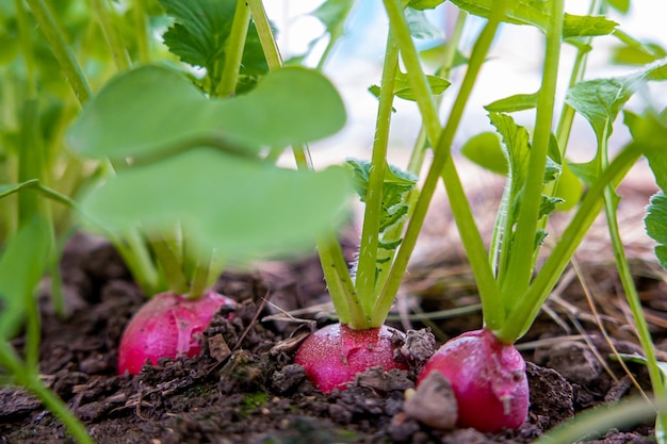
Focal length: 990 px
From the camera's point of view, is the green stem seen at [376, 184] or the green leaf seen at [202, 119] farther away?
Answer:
the green stem
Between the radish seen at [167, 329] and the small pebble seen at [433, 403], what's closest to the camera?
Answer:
the small pebble
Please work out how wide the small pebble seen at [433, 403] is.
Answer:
approximately 0.010 m
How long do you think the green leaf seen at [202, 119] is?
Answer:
approximately 0.047 m
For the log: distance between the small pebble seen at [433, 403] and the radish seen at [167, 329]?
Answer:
approximately 0.086 m
